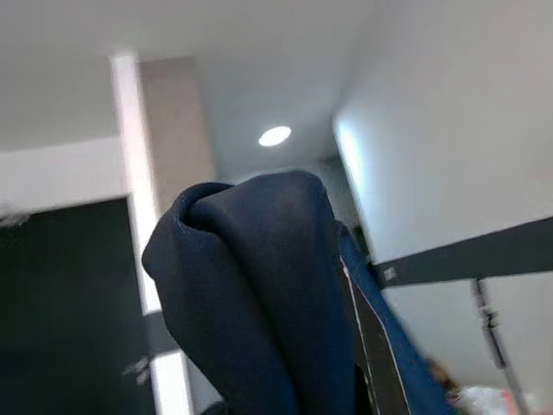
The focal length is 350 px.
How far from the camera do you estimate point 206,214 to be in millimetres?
70

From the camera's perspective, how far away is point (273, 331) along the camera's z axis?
62 millimetres

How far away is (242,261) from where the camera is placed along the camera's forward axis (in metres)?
0.065

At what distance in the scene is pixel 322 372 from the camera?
60mm

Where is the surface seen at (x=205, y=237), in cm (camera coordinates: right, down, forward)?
(-1.4, 0.6, 6.5)

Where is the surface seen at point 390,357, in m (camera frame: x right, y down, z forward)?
(0.020, 0.028, 0.065)

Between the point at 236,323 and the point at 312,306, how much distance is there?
14 mm

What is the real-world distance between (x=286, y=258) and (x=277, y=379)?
0.068ft

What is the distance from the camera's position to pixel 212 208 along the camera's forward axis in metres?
0.070

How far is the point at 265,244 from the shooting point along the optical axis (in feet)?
0.209

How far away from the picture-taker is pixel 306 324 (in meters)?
0.061

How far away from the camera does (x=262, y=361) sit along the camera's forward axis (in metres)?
0.061

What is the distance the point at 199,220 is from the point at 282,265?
2.0 centimetres

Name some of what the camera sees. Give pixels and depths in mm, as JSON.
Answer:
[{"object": "navy cloth", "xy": [259, 293], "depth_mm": 63}]
